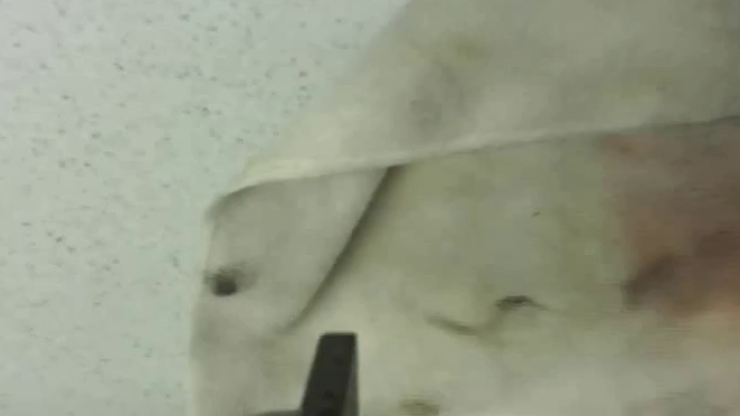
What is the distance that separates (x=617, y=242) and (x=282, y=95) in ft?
0.409

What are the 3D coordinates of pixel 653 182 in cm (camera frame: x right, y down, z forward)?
(9.2, -0.8, 26.2)

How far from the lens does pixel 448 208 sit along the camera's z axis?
0.938 ft

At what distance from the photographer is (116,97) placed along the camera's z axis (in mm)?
299

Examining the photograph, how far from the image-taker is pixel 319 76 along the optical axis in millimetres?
276

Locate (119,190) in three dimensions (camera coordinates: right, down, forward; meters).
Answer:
(-0.095, -0.006, 0.318)

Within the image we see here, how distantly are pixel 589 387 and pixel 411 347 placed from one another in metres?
0.071

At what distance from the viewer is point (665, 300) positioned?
11.18 inches

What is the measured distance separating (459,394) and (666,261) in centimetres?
9.9

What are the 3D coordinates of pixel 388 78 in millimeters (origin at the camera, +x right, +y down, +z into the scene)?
(6, -41, 263)

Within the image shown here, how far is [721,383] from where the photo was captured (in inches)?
11.59

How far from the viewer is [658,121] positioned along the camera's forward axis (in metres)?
0.248

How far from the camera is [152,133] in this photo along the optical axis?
302mm

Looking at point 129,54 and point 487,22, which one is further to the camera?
point 129,54

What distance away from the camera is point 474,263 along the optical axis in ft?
0.965

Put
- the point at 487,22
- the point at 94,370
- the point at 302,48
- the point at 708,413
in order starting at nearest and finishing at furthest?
1. the point at 487,22
2. the point at 302,48
3. the point at 708,413
4. the point at 94,370

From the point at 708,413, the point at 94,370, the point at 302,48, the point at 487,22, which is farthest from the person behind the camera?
the point at 94,370

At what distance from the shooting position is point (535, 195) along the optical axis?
275mm

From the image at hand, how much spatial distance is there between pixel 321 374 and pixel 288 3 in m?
0.159

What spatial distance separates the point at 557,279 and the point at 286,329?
106mm

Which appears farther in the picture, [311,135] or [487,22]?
[311,135]

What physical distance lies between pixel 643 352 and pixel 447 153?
10.8cm
